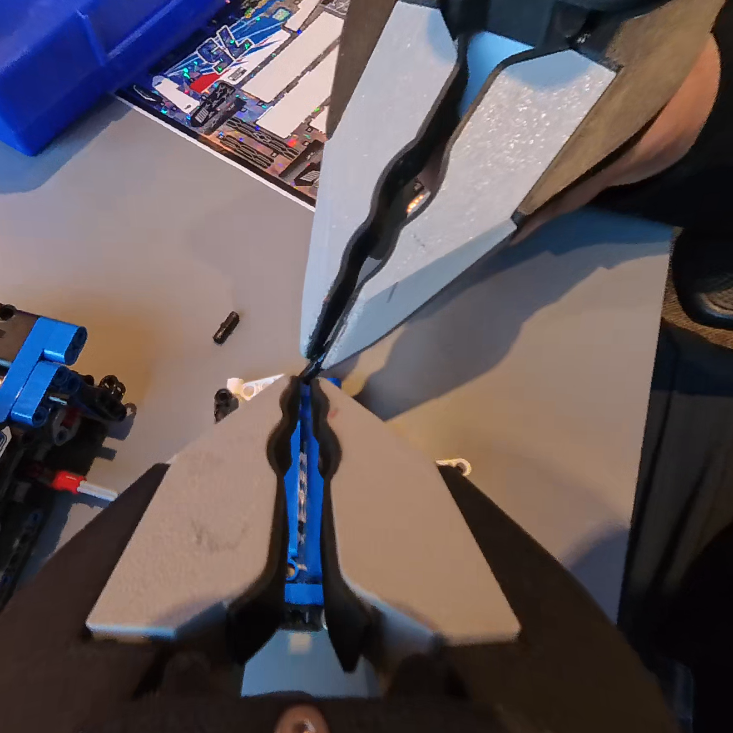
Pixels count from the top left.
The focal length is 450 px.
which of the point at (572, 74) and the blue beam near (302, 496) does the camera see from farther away the blue beam near (302, 496)
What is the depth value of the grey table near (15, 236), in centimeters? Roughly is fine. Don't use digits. twenty-two centimetres
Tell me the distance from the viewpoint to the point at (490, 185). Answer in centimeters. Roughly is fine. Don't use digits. thirteen centimetres
